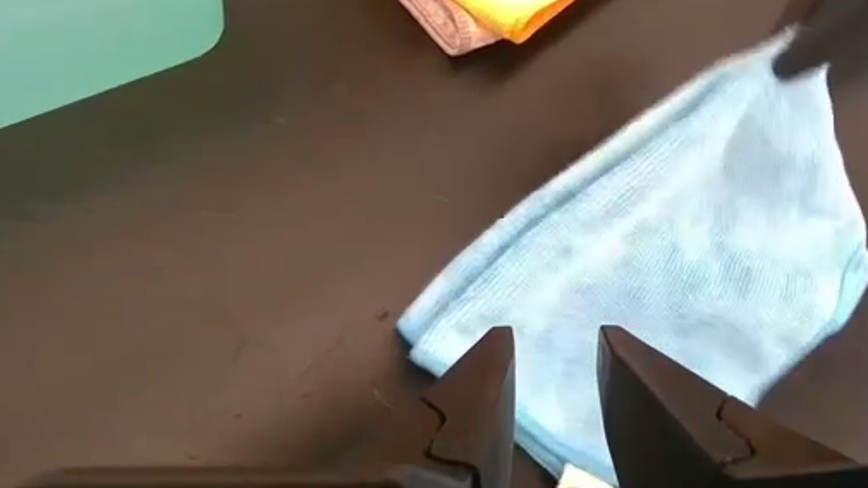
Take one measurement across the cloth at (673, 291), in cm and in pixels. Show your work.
Physical size ≈ 13.8 cm
Edges: (579, 161), (754, 402)
Size in pixels = √((754 - 579)² + (402 - 161)²) = 298 px
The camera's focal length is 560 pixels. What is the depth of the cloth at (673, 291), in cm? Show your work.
Depth = focal length · physical size / size in pixels = 560 · 13.8 / 298 = 25.9 cm
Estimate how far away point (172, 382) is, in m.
0.20
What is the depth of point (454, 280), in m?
0.23
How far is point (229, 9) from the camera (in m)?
0.24
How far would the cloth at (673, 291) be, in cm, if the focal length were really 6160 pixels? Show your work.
Depth = focal length · physical size / size in pixels = 6160 · 13.8 / 298 = 285.3 cm
